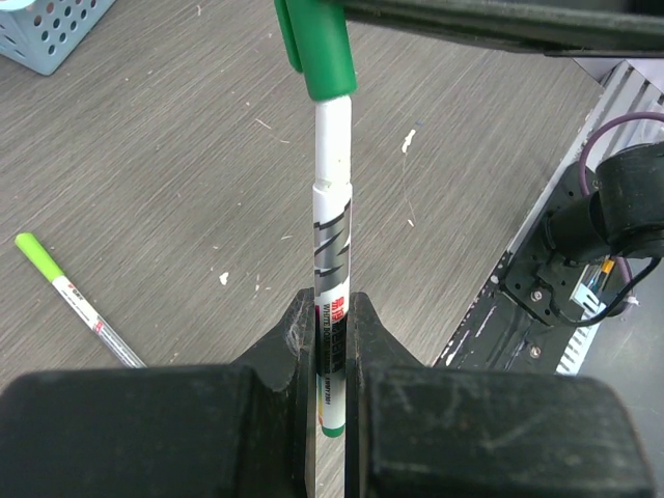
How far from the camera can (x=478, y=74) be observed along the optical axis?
0.48 metres

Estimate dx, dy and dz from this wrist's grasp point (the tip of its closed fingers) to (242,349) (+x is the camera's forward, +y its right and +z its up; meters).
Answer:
(0.177, -0.070, -0.062)

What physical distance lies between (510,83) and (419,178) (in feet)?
0.64

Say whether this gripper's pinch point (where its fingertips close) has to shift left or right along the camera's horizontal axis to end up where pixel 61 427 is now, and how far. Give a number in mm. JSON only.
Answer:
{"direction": "left", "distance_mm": 20}

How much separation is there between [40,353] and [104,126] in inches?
7.45

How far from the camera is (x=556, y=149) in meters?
0.48

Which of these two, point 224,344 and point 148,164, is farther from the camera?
point 148,164

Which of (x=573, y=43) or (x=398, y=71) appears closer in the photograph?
(x=573, y=43)

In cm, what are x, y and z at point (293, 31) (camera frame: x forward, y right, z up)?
(8.5, -0.8, 4.6)

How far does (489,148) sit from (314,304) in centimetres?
39.9

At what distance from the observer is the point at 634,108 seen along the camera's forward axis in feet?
1.76

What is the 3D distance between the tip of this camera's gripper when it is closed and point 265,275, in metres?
0.21

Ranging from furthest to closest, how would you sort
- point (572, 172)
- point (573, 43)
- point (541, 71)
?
point (541, 71)
point (572, 172)
point (573, 43)

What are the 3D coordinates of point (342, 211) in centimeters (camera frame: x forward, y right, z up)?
(10.0, 0.3, 1.0)

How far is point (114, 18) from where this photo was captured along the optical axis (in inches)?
14.70

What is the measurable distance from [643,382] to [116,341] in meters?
0.50

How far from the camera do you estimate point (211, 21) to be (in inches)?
15.73

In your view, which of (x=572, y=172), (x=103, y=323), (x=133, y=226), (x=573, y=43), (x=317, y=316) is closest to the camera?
(x=573, y=43)

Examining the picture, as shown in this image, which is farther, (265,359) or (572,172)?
(572,172)

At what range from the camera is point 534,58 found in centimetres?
51.1

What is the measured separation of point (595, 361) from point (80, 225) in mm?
495

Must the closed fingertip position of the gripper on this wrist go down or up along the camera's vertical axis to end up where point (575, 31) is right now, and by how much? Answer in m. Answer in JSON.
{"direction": "up", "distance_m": 0.059}

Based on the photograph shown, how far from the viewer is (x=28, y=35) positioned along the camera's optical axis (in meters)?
0.30

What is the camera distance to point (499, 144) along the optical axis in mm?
457

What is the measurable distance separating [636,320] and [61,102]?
0.60 metres

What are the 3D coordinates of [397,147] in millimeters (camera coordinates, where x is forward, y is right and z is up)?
(419, 67, 106)

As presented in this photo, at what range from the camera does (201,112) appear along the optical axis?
1.219ft
